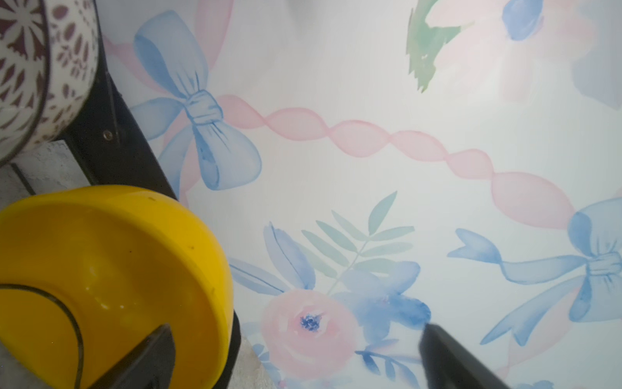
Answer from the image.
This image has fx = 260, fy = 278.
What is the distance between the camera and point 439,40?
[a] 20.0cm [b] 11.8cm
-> [a]
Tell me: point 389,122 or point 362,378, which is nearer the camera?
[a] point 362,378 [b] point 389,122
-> [b]
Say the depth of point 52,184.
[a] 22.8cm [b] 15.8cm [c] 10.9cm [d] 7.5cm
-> [b]
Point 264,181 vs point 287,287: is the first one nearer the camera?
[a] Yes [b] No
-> [a]
